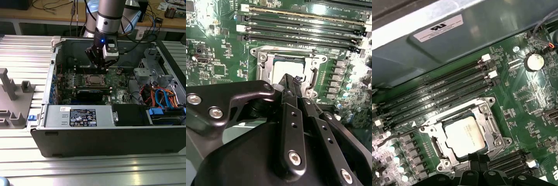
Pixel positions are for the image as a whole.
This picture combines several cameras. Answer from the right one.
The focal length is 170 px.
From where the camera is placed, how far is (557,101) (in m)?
0.21

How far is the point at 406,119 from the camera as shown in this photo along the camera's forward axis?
8.67 inches

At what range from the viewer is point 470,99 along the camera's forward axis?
0.21m

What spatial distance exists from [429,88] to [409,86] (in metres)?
0.03

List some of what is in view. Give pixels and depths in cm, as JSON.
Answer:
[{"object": "thin metal lever", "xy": [403, 135], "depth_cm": 22.0}, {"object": "green motherboard", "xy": [537, 97], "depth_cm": 21.1}, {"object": "cpu cover", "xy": [483, 107], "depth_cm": 20.9}, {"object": "case wall", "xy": [460, 36], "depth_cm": 13.6}]

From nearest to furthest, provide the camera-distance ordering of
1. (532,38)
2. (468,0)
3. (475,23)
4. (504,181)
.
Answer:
(468,0)
(504,181)
(475,23)
(532,38)

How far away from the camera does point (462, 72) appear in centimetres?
21.2

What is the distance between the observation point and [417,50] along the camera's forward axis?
0.413 feet

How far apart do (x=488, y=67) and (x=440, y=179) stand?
128 millimetres

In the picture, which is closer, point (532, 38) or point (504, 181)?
point (504, 181)

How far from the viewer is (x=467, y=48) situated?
0.19 metres

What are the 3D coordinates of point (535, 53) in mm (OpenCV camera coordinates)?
(84, -47, 203)

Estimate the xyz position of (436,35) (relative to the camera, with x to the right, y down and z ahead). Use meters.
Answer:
(-0.019, -0.038, 0.112)

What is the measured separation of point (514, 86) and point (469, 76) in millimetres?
57

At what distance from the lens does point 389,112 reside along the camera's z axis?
0.22 metres

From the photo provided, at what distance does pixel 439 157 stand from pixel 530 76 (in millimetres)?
151

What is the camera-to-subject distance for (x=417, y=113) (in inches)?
8.62

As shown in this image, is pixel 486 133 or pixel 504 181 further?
pixel 486 133
